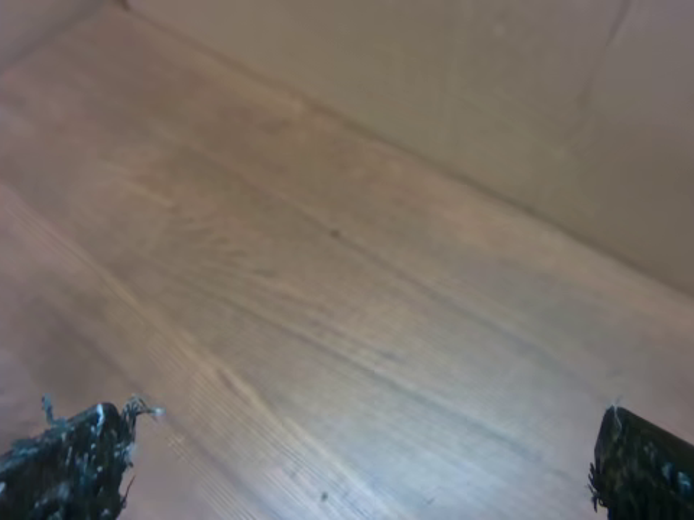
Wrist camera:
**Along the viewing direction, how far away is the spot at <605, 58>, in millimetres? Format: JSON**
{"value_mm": 395}

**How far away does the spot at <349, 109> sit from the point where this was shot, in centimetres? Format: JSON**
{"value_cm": 68.6}

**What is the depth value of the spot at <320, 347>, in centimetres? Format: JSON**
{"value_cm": 53.4}

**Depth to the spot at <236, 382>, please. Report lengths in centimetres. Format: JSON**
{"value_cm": 52.4}

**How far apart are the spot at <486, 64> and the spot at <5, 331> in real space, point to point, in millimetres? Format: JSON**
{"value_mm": 637}

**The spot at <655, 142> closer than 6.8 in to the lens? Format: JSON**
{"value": false}

